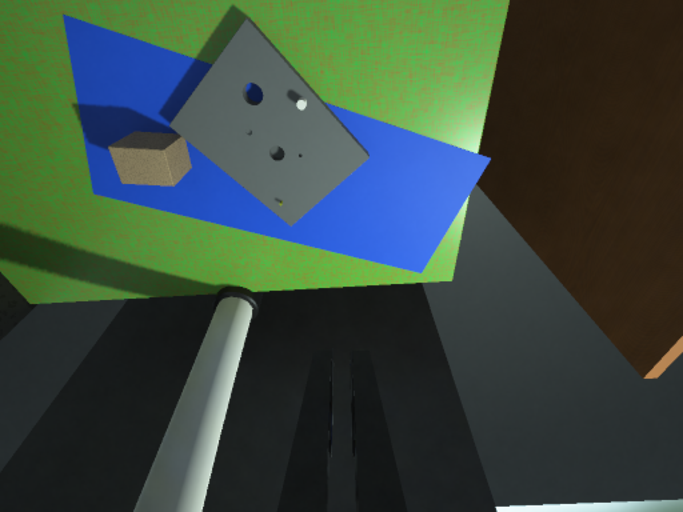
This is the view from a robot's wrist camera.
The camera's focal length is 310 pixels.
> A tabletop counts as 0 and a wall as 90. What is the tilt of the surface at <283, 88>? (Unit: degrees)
0
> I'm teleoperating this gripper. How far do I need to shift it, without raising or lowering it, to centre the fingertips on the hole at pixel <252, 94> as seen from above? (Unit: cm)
11.2
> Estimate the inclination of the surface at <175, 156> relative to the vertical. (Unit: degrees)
0
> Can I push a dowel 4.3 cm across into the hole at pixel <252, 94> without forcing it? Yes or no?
no
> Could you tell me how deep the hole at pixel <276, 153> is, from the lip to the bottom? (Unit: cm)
1.2
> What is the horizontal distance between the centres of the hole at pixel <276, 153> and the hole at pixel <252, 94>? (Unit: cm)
7.8
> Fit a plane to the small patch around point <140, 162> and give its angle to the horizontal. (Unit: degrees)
0
